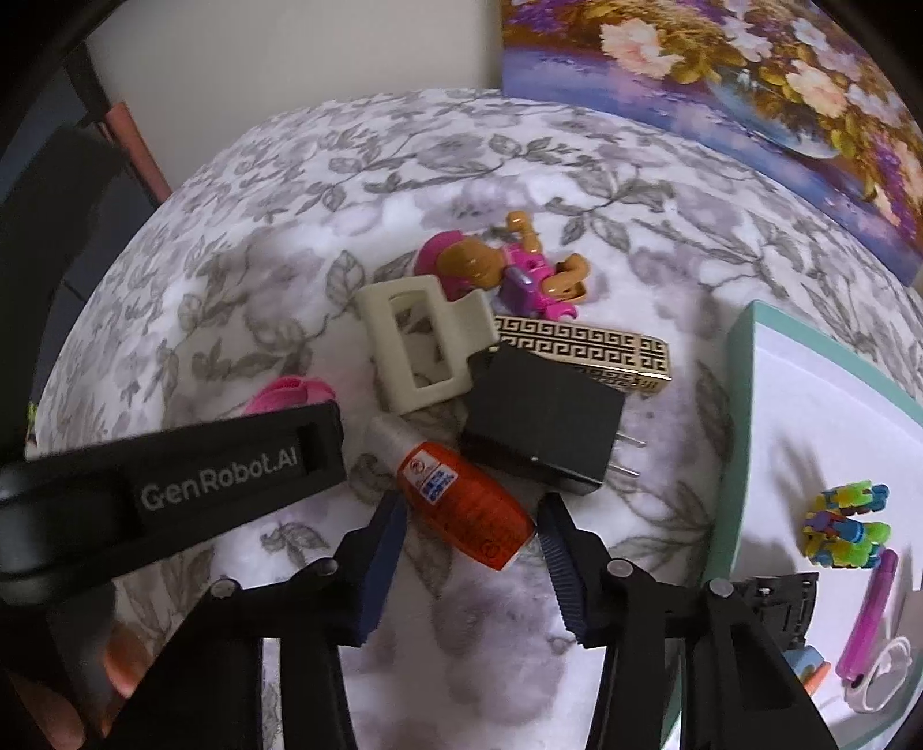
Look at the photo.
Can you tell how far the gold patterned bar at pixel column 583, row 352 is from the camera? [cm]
14
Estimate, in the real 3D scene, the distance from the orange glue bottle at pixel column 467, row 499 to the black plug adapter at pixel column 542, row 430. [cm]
3
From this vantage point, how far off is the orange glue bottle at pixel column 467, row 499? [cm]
12
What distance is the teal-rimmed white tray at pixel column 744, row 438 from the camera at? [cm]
11
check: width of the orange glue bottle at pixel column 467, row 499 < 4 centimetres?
yes
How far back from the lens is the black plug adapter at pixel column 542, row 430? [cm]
12
